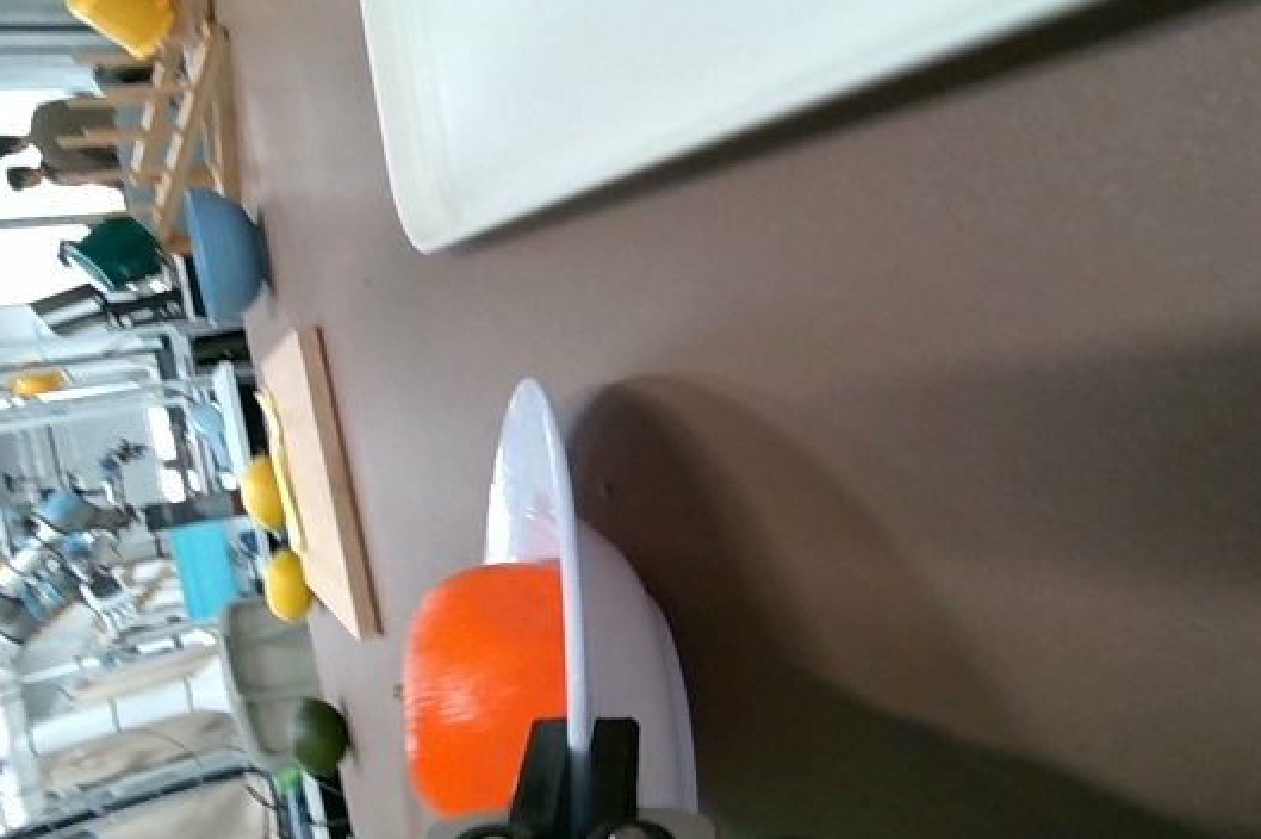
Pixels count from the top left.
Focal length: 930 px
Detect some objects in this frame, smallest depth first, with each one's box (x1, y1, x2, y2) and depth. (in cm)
1. orange fruit: [403, 563, 565, 815]; 20.3 cm
2. wooden cutting board: [260, 327, 379, 639]; 74.1 cm
3. blue bowl: [184, 188, 265, 322]; 86.8 cm
4. yellow lemon: [241, 455, 286, 529]; 101.8 cm
5. yellow lemon: [265, 548, 312, 622]; 103.9 cm
6. green avocado: [291, 698, 348, 777]; 105.9 cm

